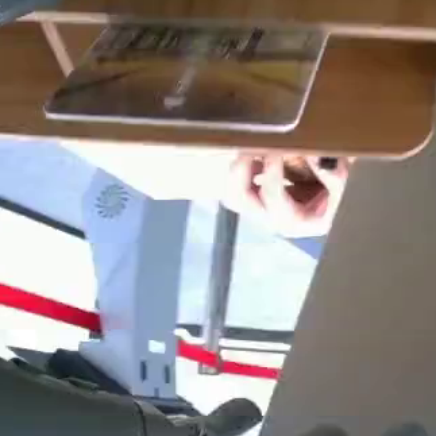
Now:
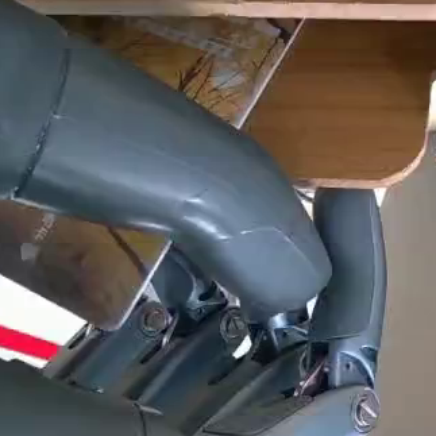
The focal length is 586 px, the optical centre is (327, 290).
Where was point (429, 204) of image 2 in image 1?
hidden
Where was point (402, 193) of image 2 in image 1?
hidden
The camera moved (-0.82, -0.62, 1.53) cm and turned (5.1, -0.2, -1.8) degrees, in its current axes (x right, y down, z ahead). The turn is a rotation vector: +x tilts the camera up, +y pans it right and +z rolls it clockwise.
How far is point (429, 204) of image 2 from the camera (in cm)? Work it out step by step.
Same point in image 1: hidden, so can't triangulate
Depth by eye ≈ 30.5 cm
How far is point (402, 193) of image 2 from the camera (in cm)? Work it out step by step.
Same point in image 1: hidden, so can't triangulate
Depth by eye ≈ 31.9 cm
